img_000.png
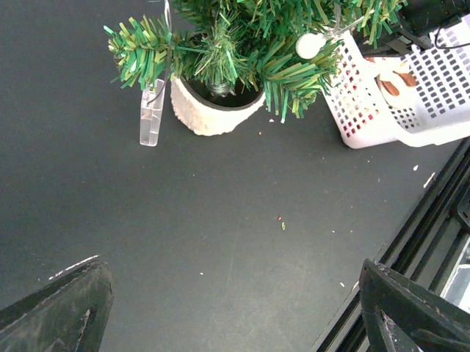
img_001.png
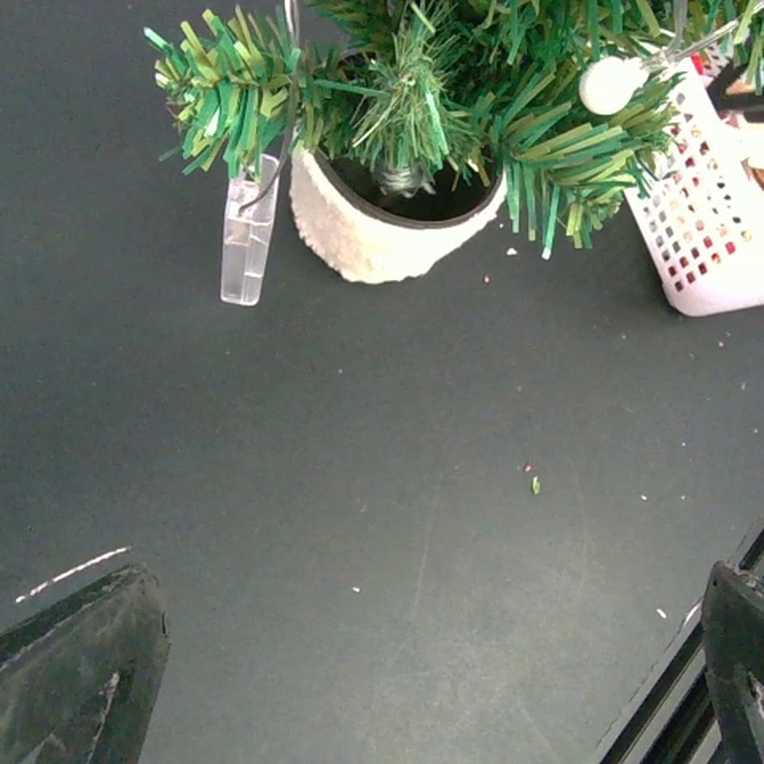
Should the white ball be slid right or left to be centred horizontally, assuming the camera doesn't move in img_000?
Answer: left
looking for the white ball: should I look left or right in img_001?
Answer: right
